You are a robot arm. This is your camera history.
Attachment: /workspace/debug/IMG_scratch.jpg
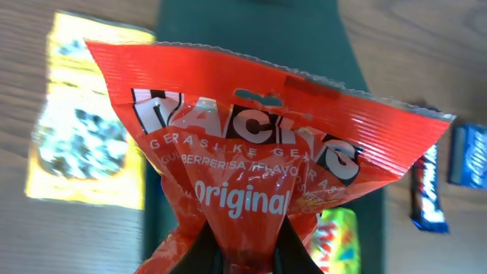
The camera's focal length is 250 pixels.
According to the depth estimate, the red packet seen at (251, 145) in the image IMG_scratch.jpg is 8.4cm from the camera.
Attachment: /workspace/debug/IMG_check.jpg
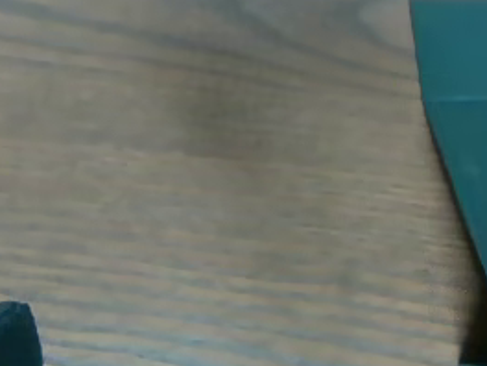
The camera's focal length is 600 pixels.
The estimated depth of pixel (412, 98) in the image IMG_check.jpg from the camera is 38.8cm.
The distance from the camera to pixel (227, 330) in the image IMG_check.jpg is 35.6cm.
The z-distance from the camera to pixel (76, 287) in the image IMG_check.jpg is 35.8cm.
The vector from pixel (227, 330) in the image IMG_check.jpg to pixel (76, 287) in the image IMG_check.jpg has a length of 8.9cm.
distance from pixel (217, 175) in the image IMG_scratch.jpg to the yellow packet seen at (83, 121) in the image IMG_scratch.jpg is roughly 18.1cm
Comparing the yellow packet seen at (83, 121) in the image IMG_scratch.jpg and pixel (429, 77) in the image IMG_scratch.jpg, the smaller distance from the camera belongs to the yellow packet seen at (83, 121) in the image IMG_scratch.jpg.
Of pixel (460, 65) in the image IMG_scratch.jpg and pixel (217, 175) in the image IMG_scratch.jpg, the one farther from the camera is pixel (460, 65) in the image IMG_scratch.jpg.
